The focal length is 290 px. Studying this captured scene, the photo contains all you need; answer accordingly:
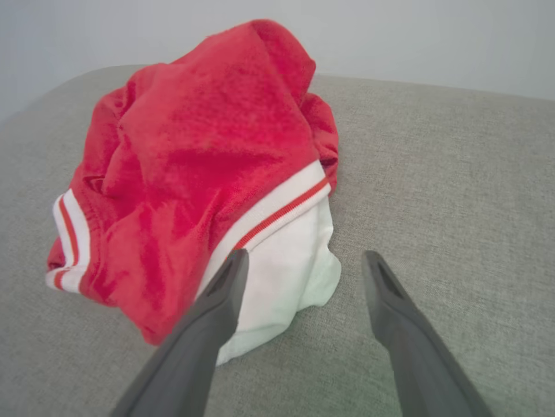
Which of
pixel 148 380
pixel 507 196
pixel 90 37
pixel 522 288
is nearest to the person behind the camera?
pixel 148 380

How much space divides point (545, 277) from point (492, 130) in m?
0.14

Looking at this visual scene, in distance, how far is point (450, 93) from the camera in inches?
11.02

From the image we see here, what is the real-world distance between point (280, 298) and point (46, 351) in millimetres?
156

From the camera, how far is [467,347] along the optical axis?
0.13 m

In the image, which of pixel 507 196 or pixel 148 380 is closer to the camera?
pixel 148 380

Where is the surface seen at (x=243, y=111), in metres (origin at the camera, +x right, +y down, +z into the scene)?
(-0.016, -0.047, 0.141)

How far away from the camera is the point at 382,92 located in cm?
29.7

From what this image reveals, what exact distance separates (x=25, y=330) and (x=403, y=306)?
23.9 cm

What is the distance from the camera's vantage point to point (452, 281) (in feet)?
0.50

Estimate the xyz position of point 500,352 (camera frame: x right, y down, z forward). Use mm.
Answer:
(107, 69, 128)

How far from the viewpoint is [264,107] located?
14.1 centimetres

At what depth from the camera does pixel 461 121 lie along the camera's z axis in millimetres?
239

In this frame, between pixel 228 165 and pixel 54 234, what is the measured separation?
0.19m

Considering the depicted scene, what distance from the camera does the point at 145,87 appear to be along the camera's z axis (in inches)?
7.20

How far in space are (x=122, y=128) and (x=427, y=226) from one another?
19.0cm

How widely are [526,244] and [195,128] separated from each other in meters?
0.19

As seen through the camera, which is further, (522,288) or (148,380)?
(522,288)

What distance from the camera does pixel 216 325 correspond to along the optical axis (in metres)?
0.08

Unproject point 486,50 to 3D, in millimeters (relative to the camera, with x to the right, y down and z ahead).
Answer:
(298, -226, 381)

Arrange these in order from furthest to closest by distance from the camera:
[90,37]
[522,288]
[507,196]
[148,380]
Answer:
1. [90,37]
2. [507,196]
3. [522,288]
4. [148,380]

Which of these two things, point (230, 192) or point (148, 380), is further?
point (230, 192)

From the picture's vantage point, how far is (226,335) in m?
0.09
